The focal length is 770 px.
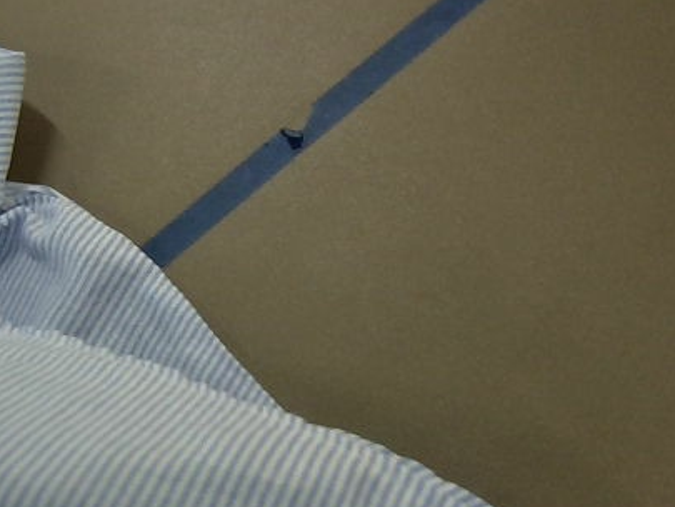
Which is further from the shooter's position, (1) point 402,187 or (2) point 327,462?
(1) point 402,187

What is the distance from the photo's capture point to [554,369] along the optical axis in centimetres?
18.3

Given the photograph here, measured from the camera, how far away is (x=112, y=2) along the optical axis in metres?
0.249

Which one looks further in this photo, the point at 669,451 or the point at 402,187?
the point at 402,187

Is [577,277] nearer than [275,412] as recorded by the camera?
No

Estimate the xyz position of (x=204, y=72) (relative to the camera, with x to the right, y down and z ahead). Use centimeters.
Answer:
(-4.0, -5.5, 23.3)

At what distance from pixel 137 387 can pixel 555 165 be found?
11.9 cm

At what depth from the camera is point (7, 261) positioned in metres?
0.207

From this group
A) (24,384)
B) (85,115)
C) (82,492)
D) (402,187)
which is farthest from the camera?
(85,115)

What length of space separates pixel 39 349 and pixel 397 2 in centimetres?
14.1

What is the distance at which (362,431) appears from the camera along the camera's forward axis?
182 millimetres

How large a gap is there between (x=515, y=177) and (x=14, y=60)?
144 millimetres

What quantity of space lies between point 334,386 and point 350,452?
0.090 ft

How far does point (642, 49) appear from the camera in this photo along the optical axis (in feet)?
0.709

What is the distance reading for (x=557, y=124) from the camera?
0.209m

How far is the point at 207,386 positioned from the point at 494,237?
3.17 inches

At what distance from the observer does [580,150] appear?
0.675ft

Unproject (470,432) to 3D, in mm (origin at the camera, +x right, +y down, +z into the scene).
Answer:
(30, 41, 179)

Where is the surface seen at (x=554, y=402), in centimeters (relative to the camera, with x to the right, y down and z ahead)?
(4.9, 3.4, 18.0)

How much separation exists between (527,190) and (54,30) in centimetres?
15.9

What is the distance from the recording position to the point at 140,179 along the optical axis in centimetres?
21.9

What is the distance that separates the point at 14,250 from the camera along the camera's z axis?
207 mm

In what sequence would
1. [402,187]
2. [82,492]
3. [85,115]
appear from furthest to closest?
1. [85,115]
2. [402,187]
3. [82,492]
